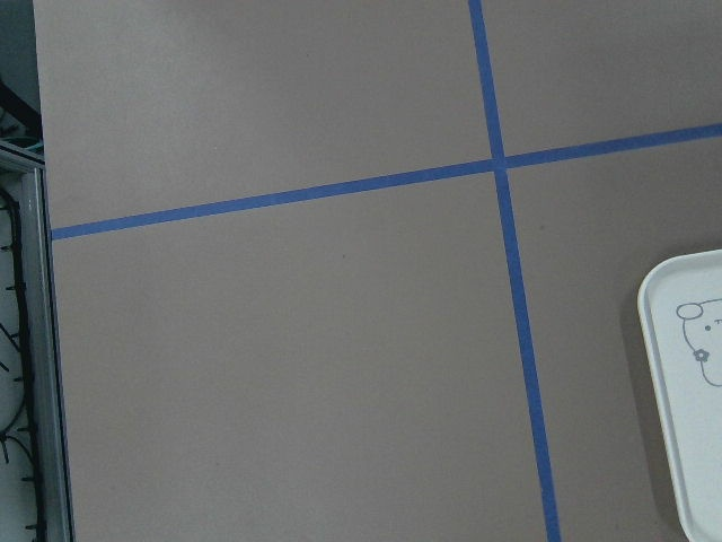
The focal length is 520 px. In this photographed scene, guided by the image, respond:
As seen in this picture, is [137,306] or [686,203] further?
[137,306]

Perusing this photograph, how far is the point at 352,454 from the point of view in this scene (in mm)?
420

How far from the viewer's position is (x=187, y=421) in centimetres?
44.1

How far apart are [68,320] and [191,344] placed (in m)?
0.117

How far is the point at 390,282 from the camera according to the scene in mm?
424

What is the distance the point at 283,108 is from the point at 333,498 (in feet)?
1.062

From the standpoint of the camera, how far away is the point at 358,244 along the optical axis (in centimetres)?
43.0

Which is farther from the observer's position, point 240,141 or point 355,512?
point 240,141

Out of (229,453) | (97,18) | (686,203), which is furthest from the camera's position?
(97,18)

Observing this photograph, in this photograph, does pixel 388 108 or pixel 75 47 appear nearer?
pixel 388 108

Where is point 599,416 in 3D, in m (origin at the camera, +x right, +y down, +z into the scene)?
(0.179, 0.107, 0.395)

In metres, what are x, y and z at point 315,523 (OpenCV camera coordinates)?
(-0.037, 0.200, 0.420)

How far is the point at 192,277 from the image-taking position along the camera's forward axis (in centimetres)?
44.8

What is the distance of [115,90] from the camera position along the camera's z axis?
469 millimetres

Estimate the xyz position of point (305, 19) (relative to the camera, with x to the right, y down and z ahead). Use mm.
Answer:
(-48, -217, 449)

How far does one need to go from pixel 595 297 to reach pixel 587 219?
6.0cm

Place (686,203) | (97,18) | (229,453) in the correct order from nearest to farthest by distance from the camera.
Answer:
(686,203) → (229,453) → (97,18)

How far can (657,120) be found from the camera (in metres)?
0.403

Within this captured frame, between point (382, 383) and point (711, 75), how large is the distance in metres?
0.347

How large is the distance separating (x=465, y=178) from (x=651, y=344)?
186 mm

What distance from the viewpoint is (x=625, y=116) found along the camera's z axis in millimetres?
406

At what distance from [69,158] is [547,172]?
16.30 inches

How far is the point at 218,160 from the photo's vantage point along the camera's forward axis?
1.481 feet
